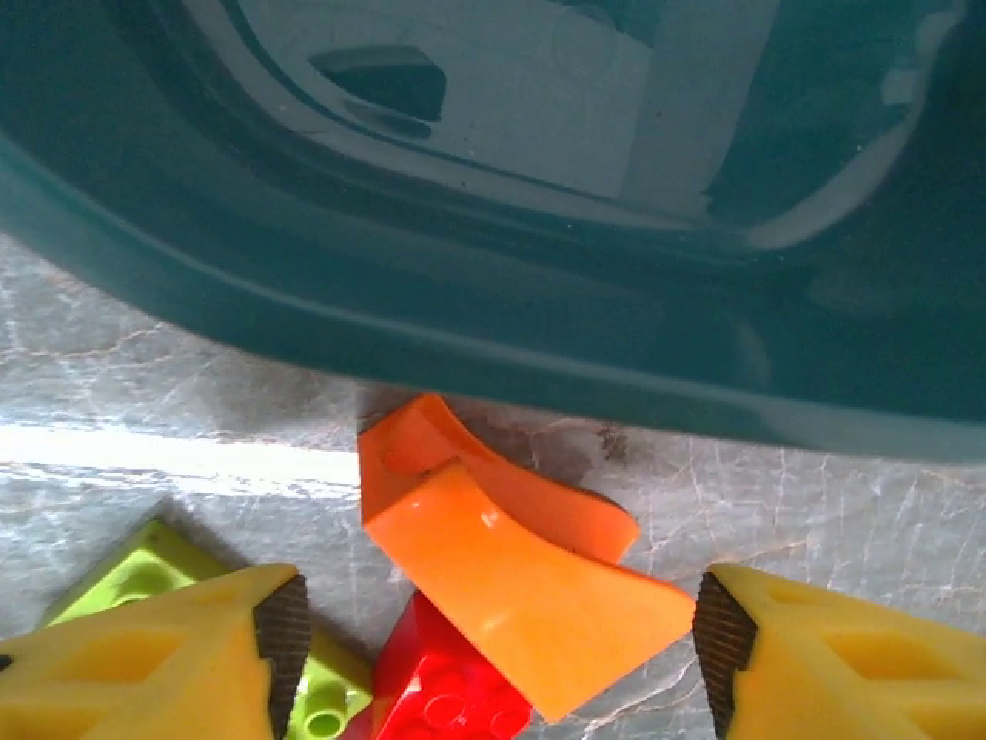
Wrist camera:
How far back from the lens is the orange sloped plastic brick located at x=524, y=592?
10.7 cm

